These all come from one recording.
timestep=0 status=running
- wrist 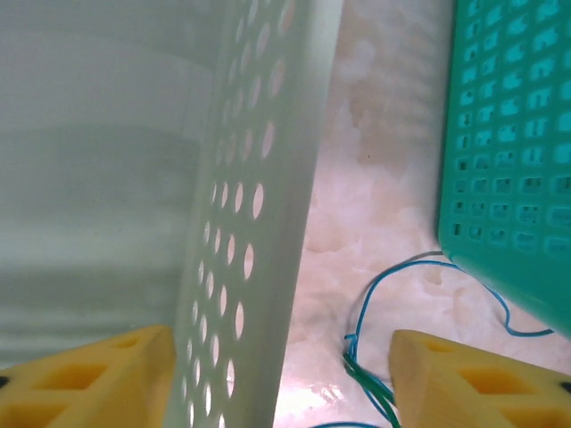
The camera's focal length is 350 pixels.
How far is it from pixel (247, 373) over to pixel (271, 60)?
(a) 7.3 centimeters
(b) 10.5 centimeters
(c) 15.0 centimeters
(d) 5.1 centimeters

a

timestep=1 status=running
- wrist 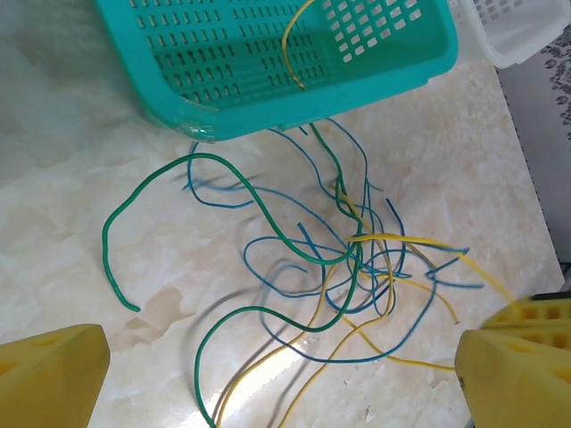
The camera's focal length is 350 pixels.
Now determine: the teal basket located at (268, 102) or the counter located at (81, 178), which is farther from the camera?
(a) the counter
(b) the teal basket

a

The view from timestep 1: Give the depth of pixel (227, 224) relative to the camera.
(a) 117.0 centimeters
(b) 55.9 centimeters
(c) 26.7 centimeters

c

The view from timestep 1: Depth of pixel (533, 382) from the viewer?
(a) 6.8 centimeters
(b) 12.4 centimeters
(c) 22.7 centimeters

a

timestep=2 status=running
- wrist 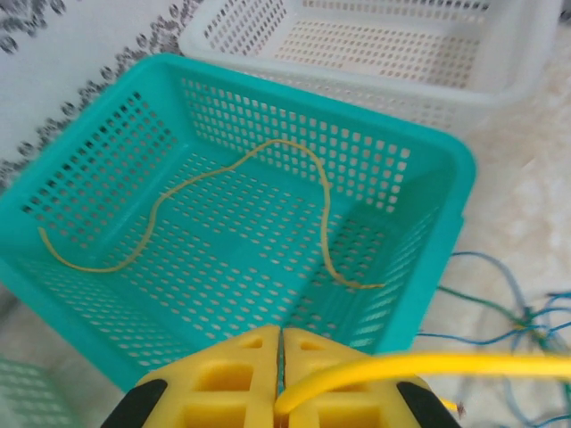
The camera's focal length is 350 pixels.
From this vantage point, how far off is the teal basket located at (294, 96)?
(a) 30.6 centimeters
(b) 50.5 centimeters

a

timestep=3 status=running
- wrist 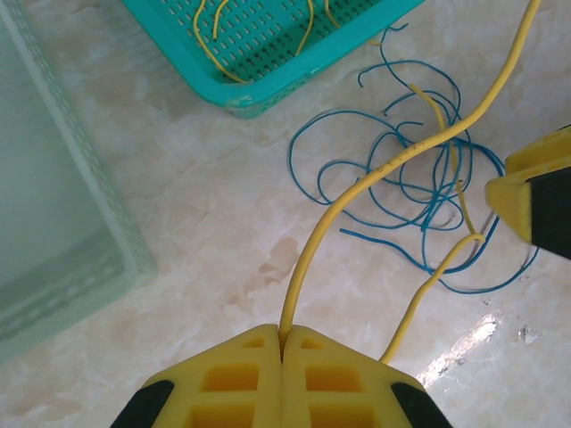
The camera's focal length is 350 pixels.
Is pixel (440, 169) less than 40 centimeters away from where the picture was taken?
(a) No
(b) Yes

b

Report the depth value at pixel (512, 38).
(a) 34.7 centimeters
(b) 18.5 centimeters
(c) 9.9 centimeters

a

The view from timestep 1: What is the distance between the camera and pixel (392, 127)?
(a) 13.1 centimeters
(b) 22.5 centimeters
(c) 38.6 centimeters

c

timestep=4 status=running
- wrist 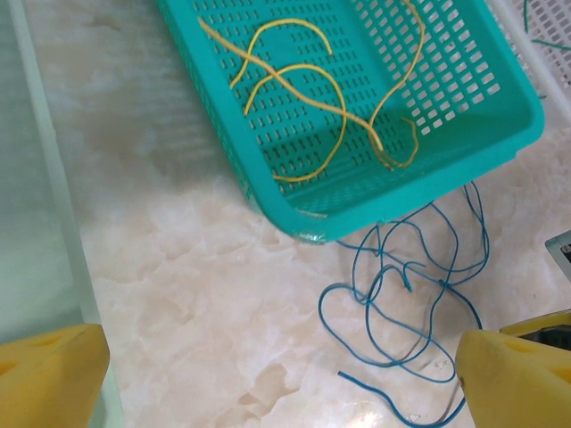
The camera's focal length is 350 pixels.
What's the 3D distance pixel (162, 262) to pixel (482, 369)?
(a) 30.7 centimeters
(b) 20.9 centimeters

b

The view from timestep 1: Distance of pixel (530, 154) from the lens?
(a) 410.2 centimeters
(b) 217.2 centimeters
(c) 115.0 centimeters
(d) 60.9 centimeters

d

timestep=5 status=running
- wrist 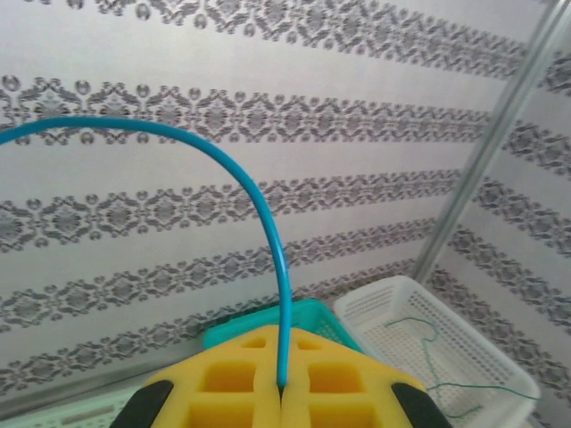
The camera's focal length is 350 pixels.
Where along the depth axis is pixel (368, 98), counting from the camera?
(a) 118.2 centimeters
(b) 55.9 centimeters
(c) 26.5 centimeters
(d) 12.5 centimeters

b

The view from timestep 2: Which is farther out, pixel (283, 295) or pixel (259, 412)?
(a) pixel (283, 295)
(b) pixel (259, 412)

a

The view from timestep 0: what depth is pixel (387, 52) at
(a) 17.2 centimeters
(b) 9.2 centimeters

a

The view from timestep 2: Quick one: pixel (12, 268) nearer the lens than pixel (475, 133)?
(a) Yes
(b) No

a

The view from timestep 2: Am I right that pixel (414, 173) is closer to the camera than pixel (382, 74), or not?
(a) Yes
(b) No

a

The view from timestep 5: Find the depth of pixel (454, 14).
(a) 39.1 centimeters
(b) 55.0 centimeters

b

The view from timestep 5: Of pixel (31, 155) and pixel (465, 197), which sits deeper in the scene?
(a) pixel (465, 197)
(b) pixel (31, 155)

a

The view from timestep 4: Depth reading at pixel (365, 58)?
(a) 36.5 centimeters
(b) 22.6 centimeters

a

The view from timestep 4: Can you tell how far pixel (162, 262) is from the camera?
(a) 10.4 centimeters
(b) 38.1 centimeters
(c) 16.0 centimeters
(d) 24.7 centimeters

d

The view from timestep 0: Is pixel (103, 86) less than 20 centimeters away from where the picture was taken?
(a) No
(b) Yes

b

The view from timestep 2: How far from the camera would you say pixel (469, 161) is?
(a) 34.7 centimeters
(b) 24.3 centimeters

b

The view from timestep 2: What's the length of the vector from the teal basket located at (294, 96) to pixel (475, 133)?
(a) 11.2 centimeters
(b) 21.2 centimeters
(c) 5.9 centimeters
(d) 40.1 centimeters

b

